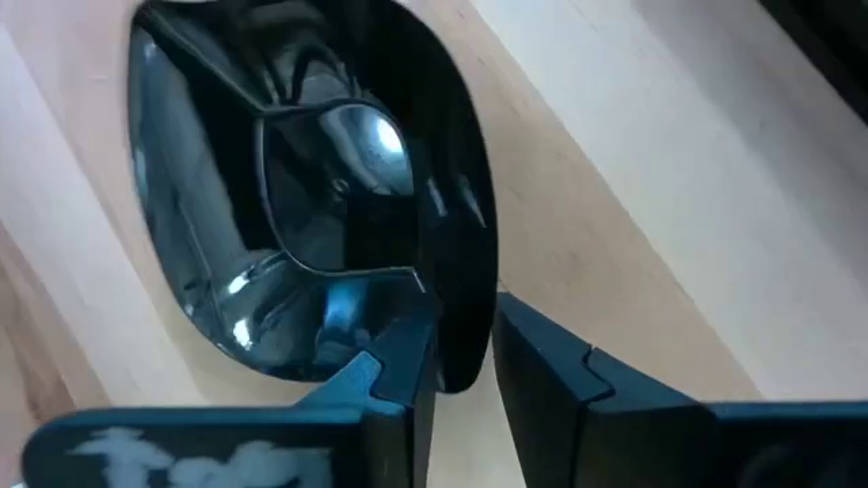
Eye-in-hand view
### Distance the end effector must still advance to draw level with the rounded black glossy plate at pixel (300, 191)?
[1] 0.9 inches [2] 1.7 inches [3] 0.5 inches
1

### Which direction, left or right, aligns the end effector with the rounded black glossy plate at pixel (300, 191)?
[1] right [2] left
2

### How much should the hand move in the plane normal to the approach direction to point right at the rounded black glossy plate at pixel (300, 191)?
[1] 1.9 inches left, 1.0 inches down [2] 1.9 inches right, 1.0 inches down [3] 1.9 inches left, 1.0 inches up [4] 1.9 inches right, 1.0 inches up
3

